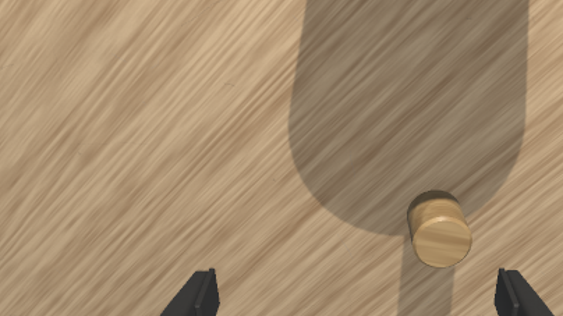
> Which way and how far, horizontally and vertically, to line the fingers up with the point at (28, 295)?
Translate 17.0 centimetres left and 7.4 centimetres down.
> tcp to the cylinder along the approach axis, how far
Roughly 7.0 centimetres ahead of the tips.
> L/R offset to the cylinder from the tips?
About 3.5 centimetres right, I think.
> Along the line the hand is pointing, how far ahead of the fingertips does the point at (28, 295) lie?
9.5 centimetres ahead.
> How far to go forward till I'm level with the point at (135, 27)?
Approximately 9.9 centimetres.
